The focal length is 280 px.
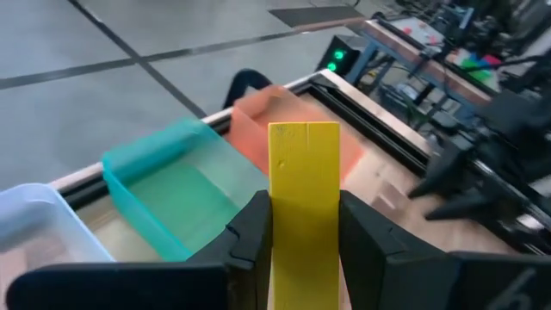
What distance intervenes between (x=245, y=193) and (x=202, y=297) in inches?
12.35

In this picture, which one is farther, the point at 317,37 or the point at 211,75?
the point at 317,37

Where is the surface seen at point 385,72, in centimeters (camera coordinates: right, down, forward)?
(98.1, -77.3, 252.9)

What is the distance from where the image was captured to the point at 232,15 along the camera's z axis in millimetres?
2939

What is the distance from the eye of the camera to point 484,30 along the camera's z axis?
1306mm

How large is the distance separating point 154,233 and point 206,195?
3.94 inches

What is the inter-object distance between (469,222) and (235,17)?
2.98 metres

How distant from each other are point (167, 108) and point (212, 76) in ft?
1.76

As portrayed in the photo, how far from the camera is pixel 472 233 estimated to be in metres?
0.51

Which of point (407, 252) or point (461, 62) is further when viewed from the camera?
point (461, 62)

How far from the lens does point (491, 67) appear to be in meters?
1.52

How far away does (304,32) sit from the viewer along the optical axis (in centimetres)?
339.6

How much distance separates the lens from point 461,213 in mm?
335

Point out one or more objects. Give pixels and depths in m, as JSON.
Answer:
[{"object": "yellow bar", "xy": [303, 186], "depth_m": 0.095}]

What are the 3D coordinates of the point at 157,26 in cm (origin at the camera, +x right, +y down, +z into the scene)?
(-96.9, -105.7, 222.6)

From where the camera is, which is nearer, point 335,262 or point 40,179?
point 335,262

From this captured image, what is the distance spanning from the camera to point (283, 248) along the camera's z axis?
9.6cm

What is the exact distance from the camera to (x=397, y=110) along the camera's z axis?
2.50 m
